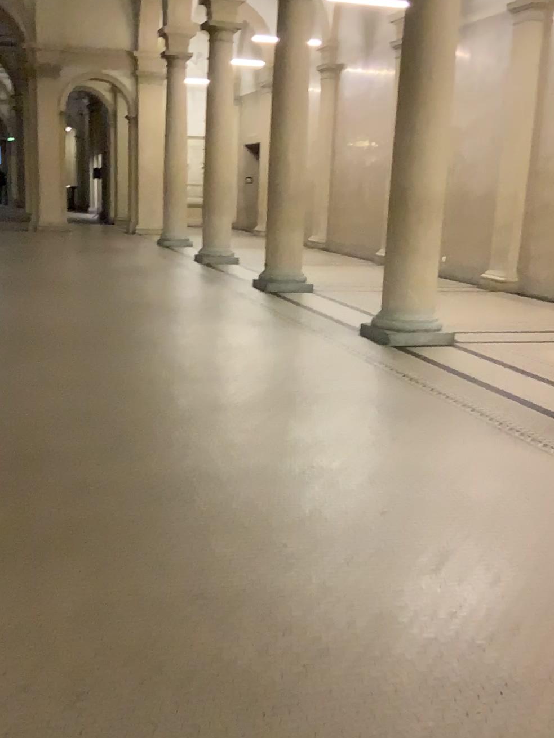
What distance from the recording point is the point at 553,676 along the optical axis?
2867mm

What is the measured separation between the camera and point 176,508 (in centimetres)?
419

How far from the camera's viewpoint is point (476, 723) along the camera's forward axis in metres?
2.59

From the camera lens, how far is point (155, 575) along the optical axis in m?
3.46

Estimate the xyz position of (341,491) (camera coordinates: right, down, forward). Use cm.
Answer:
(32, 62, 452)

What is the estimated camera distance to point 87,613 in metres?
3.12

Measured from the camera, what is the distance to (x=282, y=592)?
11.1ft

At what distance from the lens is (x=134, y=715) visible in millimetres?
2545

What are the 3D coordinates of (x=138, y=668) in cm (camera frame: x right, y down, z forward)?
(-43, 94, 279)

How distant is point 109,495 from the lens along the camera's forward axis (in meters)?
4.29

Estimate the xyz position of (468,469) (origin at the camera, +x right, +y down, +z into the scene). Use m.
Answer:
(1.05, 0.55, 4.93)

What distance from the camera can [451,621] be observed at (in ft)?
10.5
